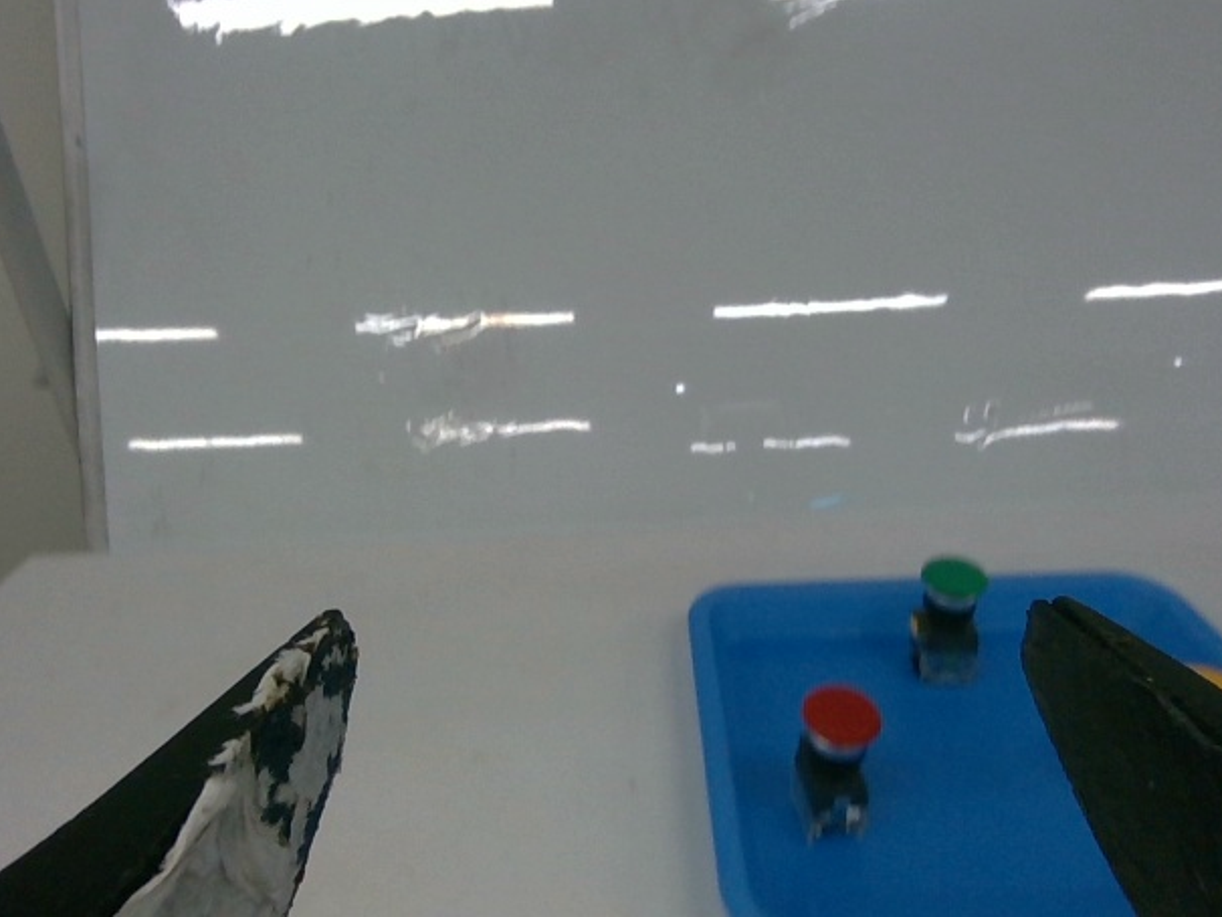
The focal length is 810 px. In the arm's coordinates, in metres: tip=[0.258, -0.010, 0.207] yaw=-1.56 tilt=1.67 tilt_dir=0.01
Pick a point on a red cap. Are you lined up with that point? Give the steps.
Red cap: at (841, 716)
Going straight down, the gripper lands: below the image
Error right in the image ≈ 0.089 m
Error up in the image ≈ 0.218 m
Image right, in the arm's axes = (cos(yaw), sin(yaw)) = (cos(-1.56), sin(-1.56)) = (0.011, -1.000)
Image up, in the arm's axes = (-sin(yaw), cos(yaw)) = (1.000, 0.011)
Move = error right × image right + error up × image up = 0.089 × (0.011, -1.000) + 0.218 × (1.000, 0.011) = (0.219, -0.087) m
New position = tip + move = (0.258, -0.010) + (0.219, -0.087) = (0.477, -0.097) m
Length of the move = √(0.219² + (-0.087)²) = 0.236 m
Lined up (within 0.02 m)? 0.236 ≥ 0.02, so no
